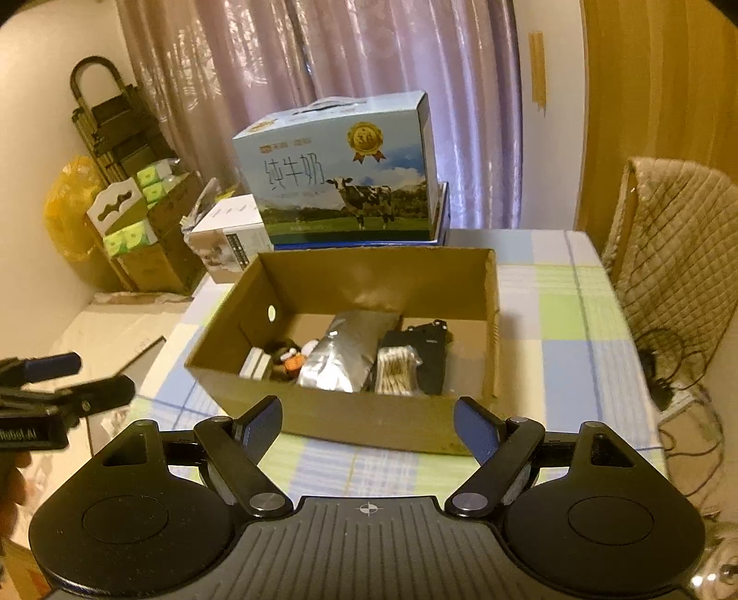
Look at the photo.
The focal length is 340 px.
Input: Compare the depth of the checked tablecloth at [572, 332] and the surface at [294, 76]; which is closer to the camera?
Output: The checked tablecloth at [572, 332].
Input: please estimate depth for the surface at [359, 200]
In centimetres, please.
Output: Approx. 47.2 centimetres.
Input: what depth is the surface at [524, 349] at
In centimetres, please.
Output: Approx. 44.2 centimetres.
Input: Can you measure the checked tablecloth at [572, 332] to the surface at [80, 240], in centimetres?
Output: Approx. 180.6 centimetres.
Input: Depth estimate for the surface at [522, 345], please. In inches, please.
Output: Approx. 17.6 inches.
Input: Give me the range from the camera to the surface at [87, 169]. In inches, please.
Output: Approx. 42.9 inches.
